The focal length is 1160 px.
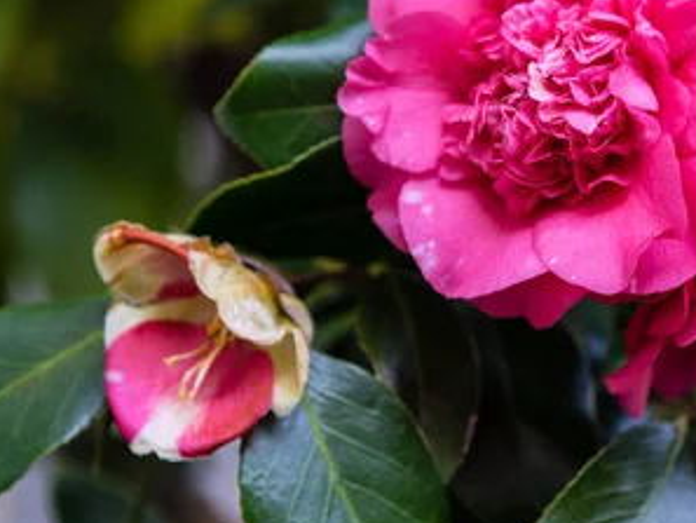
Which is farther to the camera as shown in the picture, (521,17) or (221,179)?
(221,179)

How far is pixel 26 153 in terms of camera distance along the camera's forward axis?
1.07 metres

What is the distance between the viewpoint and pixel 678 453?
1.13 ft

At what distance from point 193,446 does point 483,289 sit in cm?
9

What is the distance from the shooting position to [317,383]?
344 millimetres

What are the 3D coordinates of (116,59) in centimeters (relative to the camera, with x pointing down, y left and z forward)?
(-19, 22, 113)

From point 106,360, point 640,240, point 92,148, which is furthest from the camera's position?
point 92,148

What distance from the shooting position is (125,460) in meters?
0.65

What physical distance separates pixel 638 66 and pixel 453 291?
0.08 meters

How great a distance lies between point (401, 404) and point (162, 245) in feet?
0.27

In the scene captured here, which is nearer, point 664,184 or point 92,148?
point 664,184

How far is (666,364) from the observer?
0.34 m

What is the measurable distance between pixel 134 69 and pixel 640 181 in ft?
2.89

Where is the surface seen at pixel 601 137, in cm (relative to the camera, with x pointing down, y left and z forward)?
(-3, -7, 30)

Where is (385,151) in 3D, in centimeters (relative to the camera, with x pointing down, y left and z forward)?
(-3, -1, 32)

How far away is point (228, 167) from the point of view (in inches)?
40.8

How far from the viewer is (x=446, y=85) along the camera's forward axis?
33 centimetres

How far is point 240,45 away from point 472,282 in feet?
2.75

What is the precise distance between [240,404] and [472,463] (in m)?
0.09

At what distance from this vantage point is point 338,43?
380 millimetres

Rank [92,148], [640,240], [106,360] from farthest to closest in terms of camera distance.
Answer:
[92,148]
[106,360]
[640,240]

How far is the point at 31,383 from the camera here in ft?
1.23

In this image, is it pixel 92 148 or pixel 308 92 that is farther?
pixel 92 148
